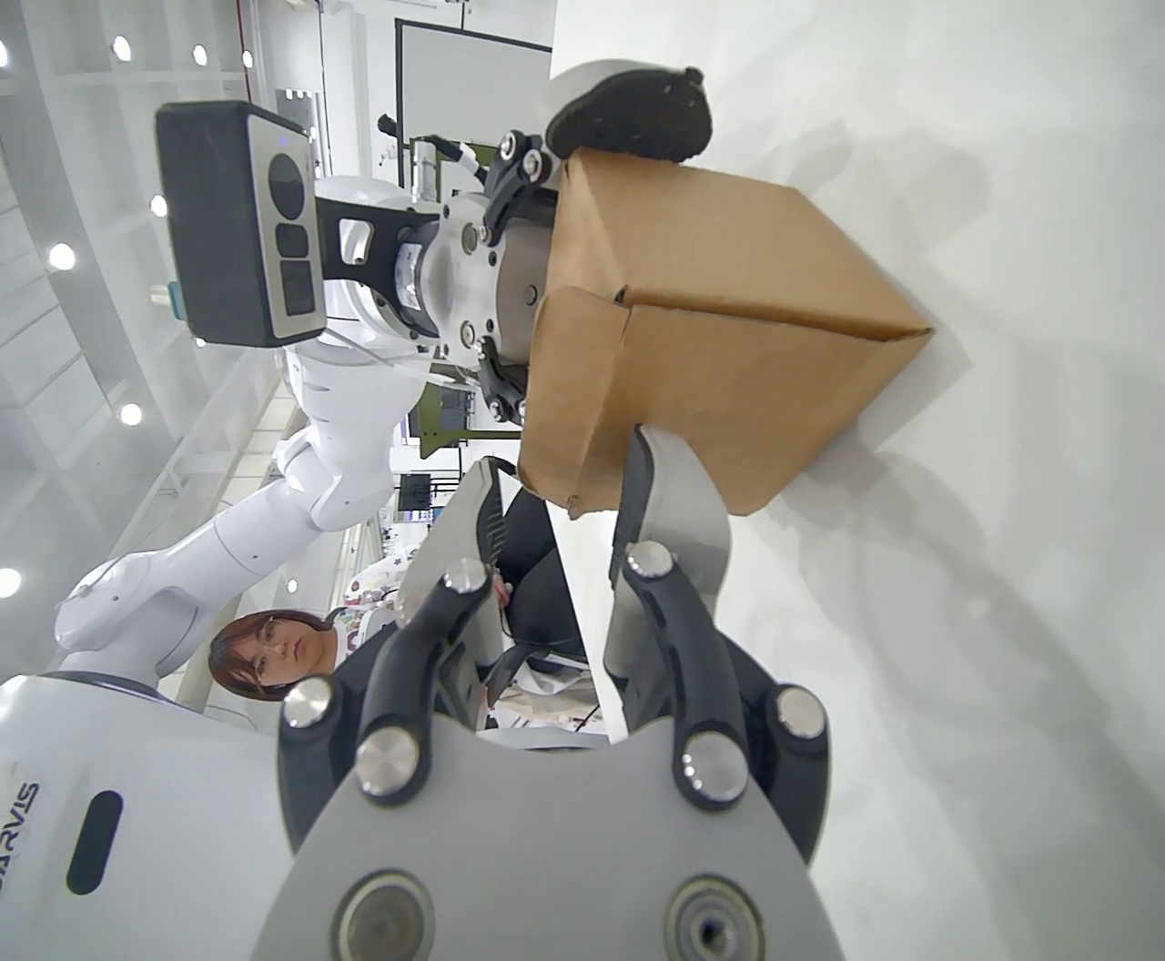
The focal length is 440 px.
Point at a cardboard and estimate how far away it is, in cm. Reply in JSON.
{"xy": [705, 305], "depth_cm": 9.3}
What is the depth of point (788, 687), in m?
0.069
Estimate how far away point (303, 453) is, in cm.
46.1
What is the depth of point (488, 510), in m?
0.111
